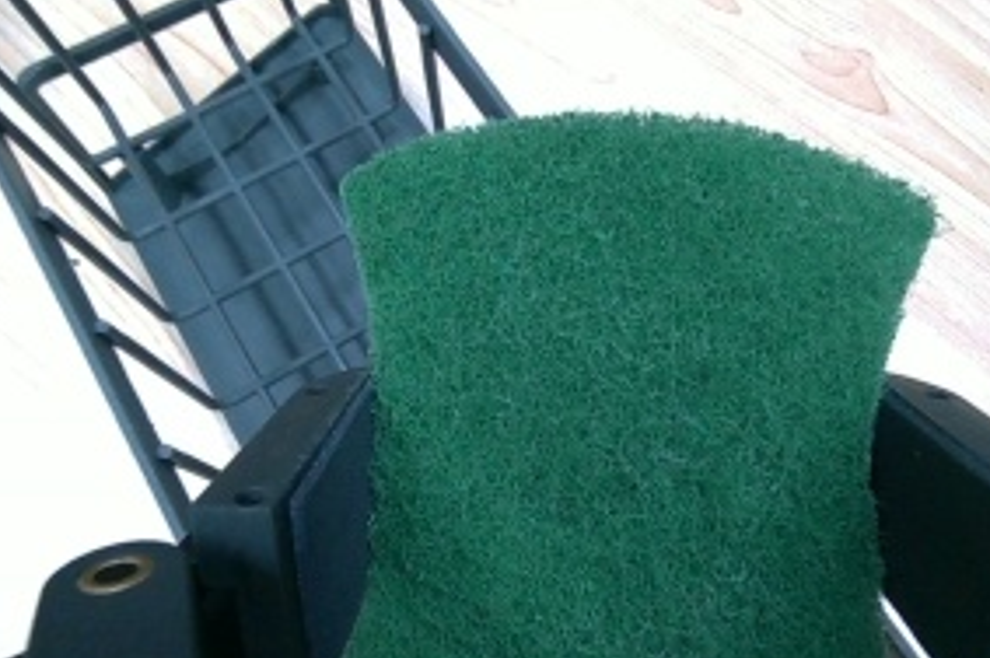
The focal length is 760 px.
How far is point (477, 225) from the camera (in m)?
0.082
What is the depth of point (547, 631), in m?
0.076
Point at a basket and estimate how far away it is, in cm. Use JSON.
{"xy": [176, 127], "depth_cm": 22.6}
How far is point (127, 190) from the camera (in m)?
0.236
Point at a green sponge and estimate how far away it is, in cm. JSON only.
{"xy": [641, 271], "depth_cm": 8.1}
